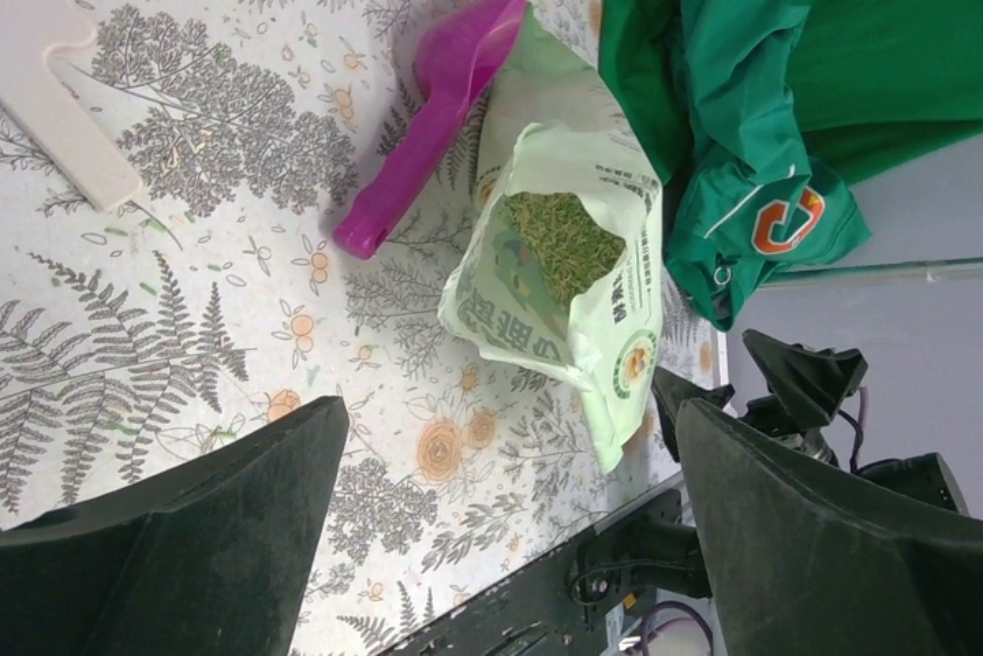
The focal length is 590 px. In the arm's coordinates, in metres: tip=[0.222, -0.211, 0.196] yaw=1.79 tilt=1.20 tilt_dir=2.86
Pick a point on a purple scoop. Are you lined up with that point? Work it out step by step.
Purple scoop: pixel (467, 41)
Where the gripper would land if it went straight down: (192, 396)
Gap right in the image ~ 0.122 m
Gap up in the image ~ 0.208 m
Image right, in the arm's axes = (cos(yaw), sin(yaw)) = (cos(1.79), sin(1.79)) = (-0.217, 0.976)
Image up, in the arm's axes = (-sin(yaw), cos(yaw)) = (-0.976, -0.217)
Move = gap right * image right + gap up * image up = 0.122 * (-0.217, 0.976) + 0.208 * (-0.976, -0.217) = (-0.229, 0.074) m
New position = tip + move = (0.222, -0.211) + (-0.229, 0.074) = (-0.007, -0.137) m
Distance to move = sqrt((-0.229)**2 + 0.074**2) = 0.241 m
Lined up (within 0.02 m)? 0.241 >= 0.02, so no
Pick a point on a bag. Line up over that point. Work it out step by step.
Bag: pixel (559, 144)
Where the gripper would land if it went straight down: (192, 396)
Gap right in the image ~ 0.129 m
Gap up in the image ~ 0.131 m
Image right, in the arm's axes = (cos(yaw), sin(yaw)) = (cos(1.79), sin(1.79)) = (-0.217, 0.976)
Image up, in the arm's axes = (-sin(yaw), cos(yaw)) = (-0.976, -0.217)
Move = gap right * image right + gap up * image up = 0.129 * (-0.217, 0.976) + 0.131 * (-0.976, -0.217) = (-0.156, 0.097) m
New position = tip + move = (0.222, -0.211) + (-0.156, 0.097) = (0.066, -0.114) m
Distance to move = sqrt((-0.156)**2 + 0.097**2) = 0.184 m
Lined up before the move (within 0.02 m)? 0.184 >= 0.02, so no
